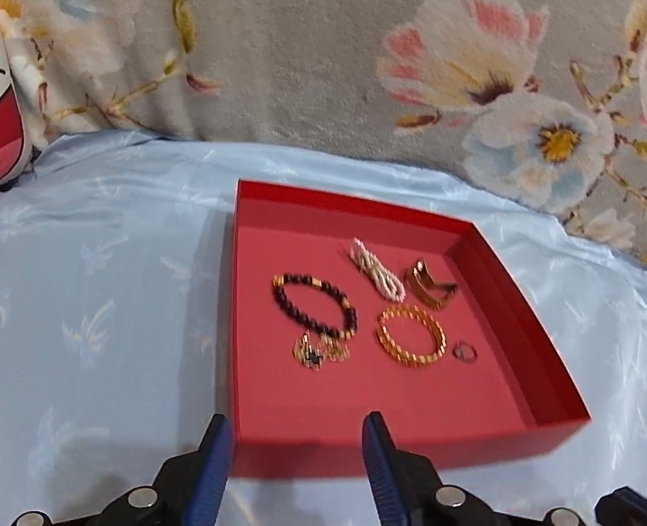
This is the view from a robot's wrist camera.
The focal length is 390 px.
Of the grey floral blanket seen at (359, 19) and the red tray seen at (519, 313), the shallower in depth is the red tray.
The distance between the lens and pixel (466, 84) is 41.1cm.
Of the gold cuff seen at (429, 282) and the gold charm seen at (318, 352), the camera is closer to the gold charm.
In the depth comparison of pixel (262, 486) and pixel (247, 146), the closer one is pixel (262, 486).
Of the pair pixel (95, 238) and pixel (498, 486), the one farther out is pixel (95, 238).
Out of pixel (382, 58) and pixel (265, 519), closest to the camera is pixel (265, 519).
